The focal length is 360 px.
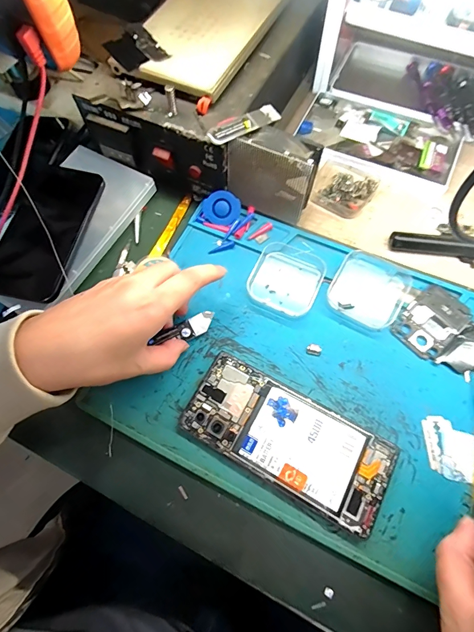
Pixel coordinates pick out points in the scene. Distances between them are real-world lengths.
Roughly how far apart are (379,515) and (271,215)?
0.281 metres

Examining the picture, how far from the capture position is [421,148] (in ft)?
1.358

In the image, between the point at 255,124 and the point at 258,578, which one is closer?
the point at 258,578

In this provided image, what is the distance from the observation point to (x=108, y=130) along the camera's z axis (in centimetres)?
35.9

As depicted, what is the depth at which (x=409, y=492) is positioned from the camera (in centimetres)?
28.4

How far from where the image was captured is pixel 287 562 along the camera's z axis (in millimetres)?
270

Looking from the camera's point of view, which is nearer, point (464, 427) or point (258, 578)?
point (258, 578)

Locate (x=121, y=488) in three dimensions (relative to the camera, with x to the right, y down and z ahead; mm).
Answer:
(-93, 138, 291)

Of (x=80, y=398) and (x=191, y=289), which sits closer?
(x=191, y=289)

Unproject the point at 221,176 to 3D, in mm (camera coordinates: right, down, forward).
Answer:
(-15, -138, 357)

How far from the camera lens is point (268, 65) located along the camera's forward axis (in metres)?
0.350

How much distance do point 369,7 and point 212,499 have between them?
1.618 ft

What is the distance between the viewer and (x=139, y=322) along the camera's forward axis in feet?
0.822

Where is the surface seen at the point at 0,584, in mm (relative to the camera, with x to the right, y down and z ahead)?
(-204, 231, 311)

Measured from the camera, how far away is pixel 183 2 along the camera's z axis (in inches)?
13.79

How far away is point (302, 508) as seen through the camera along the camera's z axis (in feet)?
0.922

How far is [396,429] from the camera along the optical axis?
302 mm

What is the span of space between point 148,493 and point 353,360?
0.202 m

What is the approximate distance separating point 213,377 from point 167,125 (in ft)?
0.748

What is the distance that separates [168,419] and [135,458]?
0.132 ft

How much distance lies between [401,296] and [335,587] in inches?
9.42
